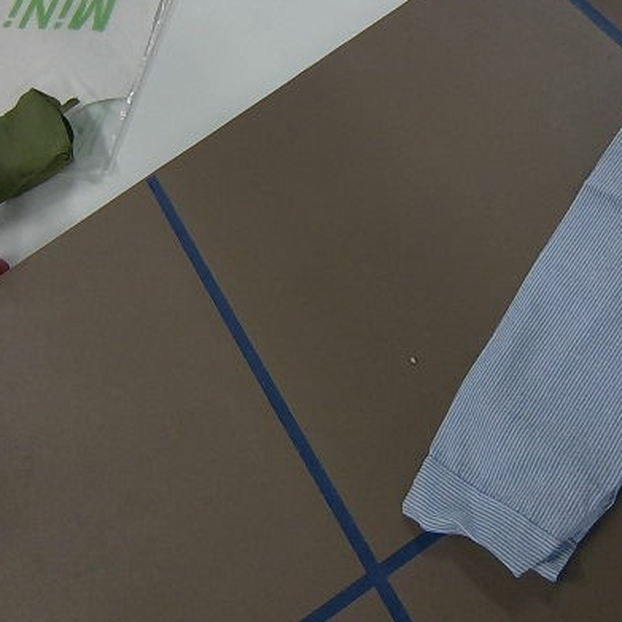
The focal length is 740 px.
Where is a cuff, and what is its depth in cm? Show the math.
Position in the image: (501, 522)
Endpoints: (412, 483), (558, 571)
Size in pixels = sqrt((558 - 412)^2 + (571 - 483)^2) = 170 px
True size: about 11.1 cm
Distance from the camera = focal length * true size / size in pixels = 740 * 11.1 / 170 = 48.3 cm
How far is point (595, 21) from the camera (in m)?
0.638
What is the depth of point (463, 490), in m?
0.508
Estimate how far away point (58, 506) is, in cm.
56.8
